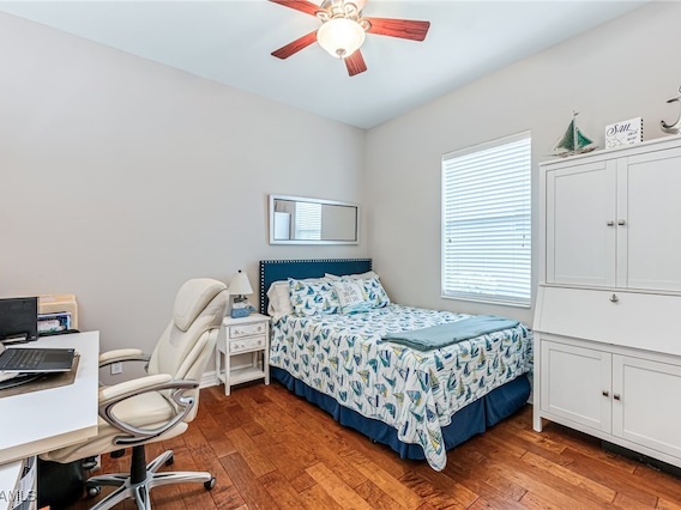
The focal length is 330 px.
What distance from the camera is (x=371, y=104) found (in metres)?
3.65

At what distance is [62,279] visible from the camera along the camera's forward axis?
2458mm

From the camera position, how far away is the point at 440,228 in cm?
350

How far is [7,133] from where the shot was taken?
228 centimetres

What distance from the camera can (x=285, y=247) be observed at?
3654mm

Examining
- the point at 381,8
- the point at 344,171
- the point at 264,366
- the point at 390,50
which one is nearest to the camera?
the point at 381,8

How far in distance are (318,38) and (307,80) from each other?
4.36 ft

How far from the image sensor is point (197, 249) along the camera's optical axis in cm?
306

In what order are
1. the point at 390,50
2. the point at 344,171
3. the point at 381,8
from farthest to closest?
the point at 344,171 > the point at 390,50 > the point at 381,8

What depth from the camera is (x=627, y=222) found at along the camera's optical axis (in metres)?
1.99

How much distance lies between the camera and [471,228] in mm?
3272

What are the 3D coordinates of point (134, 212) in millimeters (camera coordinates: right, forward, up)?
(-1710, 2747, 355)

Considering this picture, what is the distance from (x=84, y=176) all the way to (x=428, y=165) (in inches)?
124

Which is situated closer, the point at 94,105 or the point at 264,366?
the point at 94,105

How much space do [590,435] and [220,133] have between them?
148 inches

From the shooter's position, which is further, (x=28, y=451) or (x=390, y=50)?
(x=390, y=50)

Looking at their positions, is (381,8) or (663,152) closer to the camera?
(663,152)

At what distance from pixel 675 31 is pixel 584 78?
489 millimetres

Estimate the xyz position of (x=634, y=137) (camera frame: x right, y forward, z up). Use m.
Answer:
(1.81, 2.07, 0.73)

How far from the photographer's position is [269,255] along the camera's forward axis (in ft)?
11.6

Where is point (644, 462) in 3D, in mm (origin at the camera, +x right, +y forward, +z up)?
(1771, 1960, -1212)

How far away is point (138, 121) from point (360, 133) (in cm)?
256

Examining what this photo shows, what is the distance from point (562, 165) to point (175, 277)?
315cm
